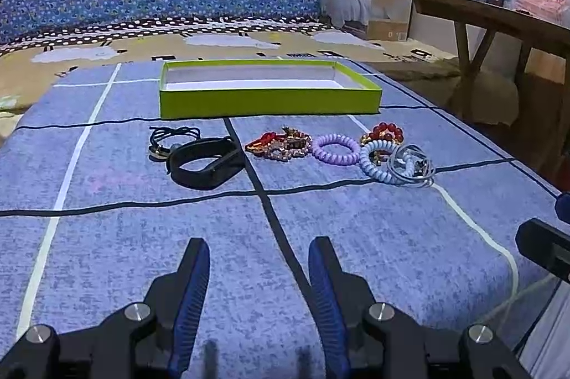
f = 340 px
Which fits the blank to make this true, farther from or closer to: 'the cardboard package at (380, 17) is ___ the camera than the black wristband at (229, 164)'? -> farther from
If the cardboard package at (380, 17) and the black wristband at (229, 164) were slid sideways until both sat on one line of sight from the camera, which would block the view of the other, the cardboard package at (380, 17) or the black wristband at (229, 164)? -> the black wristband
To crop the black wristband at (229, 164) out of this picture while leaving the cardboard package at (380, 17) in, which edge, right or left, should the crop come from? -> left
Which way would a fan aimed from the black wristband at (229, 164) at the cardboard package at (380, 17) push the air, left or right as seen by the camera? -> right
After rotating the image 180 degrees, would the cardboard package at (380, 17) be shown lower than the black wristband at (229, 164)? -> yes
